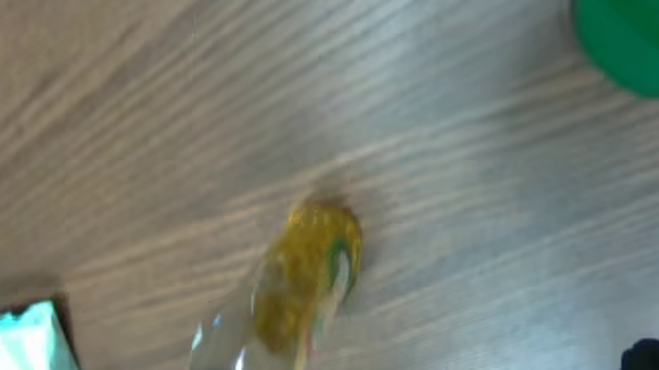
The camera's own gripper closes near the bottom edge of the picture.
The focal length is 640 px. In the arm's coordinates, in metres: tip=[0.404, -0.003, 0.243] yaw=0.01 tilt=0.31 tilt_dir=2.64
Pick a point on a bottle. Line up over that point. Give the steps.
Bottle: at (254, 343)
Spot straight below the gripper: (448, 72)
Offset right in the picture ~ -0.059 m
Offset up in the picture ~ -0.087 m
Picture right, in the arm's axes = (cos(yaw), sin(yaw)) = (cos(0.01), sin(0.01)) = (1.000, 0.010)
Picture up, in the arm's axes = (-sin(yaw), cos(yaw)) = (-0.010, 1.000)
Move = offset right * picture right + offset up * picture up = -0.059 * (1.000, 0.010) + (-0.087) * (-0.010, 1.000) = (-0.058, -0.088) m
New position = tip + move = (0.404, -0.003) + (-0.058, -0.088) = (0.346, -0.091) m
Distance to move = sqrt((-0.058)**2 + (-0.088)**2) = 0.105 m
Lined up to begin with (within 0.02 m)? 0.105 >= 0.02, so no
